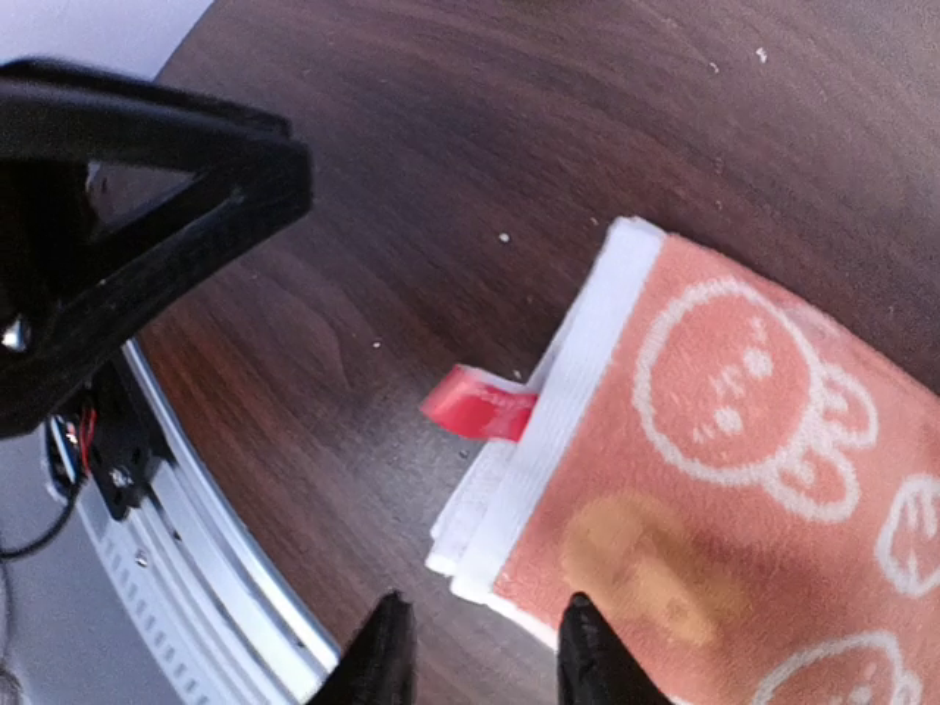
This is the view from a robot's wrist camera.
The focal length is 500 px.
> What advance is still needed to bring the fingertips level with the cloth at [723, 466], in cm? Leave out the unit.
2.8
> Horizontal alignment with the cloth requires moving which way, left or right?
right
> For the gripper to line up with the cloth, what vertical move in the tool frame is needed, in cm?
up 1.6
